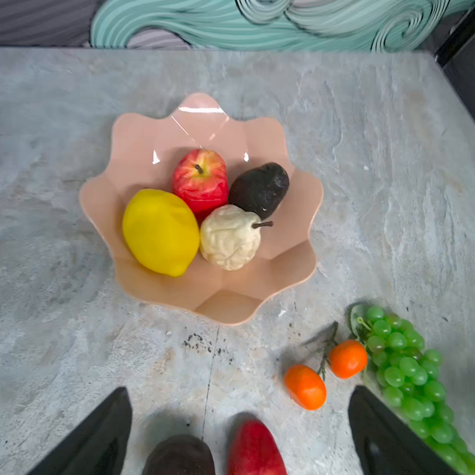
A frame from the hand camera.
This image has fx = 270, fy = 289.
With the gripper heading straight on, would it pass within 0.01 m of the dark avocado?
=> nope
In this photo, is the gripper on the right or the left side of the lemon?
=> right
Quick question: the red apple or the pale knobbly pear, which is closer to the gripper's fingertips?
=> the pale knobbly pear
